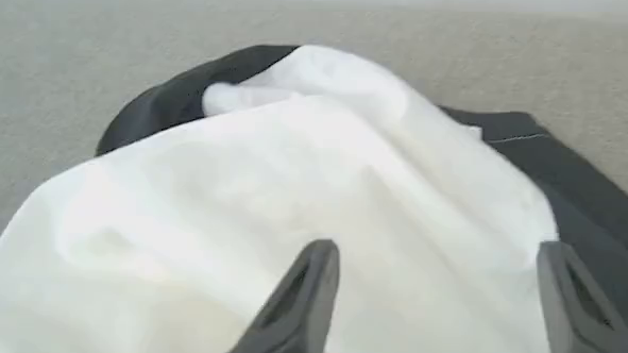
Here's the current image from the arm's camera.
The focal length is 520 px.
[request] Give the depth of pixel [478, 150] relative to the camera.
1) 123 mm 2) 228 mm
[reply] 2
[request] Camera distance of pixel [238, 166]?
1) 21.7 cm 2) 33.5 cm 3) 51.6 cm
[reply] 1
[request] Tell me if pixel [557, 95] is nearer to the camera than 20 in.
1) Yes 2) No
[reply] 1
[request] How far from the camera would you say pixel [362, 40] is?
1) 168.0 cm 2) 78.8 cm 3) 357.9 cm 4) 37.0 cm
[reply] 4
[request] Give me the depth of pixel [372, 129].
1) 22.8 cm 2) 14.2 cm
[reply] 1
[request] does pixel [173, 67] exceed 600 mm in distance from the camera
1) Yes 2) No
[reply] 2
